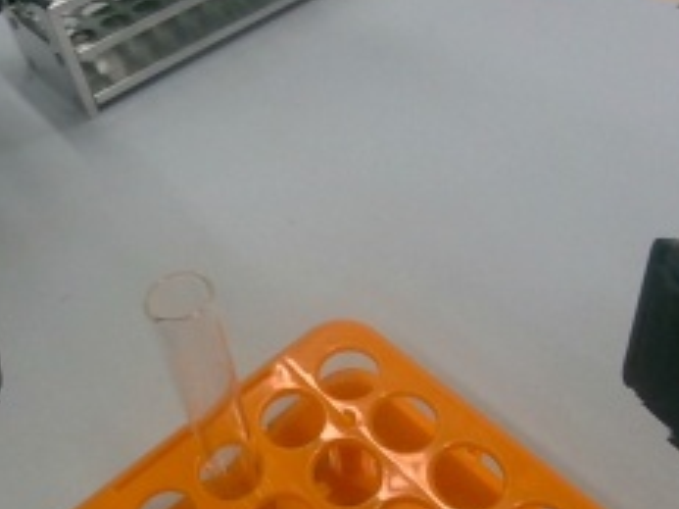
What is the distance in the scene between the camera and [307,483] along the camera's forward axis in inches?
6.67

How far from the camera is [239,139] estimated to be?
355 mm

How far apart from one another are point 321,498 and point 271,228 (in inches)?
6.38

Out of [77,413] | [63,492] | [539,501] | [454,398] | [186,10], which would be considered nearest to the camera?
[539,501]

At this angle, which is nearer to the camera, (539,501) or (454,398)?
(539,501)

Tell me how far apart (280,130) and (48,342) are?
0.17 m

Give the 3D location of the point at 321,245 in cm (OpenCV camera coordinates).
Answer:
(-0.9, -0.4, 29.7)

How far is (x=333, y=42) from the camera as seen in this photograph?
41.9 cm

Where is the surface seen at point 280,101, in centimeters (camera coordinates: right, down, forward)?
(-3.6, -9.0, 37.9)

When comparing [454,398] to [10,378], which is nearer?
[454,398]

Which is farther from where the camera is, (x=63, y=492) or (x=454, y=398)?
(x=63, y=492)

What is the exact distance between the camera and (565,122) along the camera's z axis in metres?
0.35

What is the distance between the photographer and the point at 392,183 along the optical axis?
323 millimetres

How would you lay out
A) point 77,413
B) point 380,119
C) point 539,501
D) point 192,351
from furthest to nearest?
point 380,119, point 77,413, point 539,501, point 192,351

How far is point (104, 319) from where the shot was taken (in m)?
0.27

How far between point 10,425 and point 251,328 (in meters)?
0.10

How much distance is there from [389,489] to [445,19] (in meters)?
0.34

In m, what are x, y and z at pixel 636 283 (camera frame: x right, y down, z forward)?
(0.118, 0.012, 0.272)

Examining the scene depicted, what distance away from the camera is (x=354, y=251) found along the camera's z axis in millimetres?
292

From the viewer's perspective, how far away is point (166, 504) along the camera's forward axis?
0.588 ft

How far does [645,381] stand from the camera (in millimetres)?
87

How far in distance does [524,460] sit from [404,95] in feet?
0.81

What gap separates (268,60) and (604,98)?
196 millimetres
